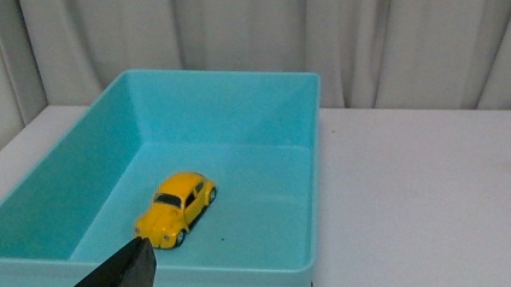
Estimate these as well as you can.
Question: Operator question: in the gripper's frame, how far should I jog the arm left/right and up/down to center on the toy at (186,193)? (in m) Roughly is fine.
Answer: Left 0.11 metres, down 0.20 metres.

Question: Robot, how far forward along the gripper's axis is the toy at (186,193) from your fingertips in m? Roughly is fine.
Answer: 0.29 metres.

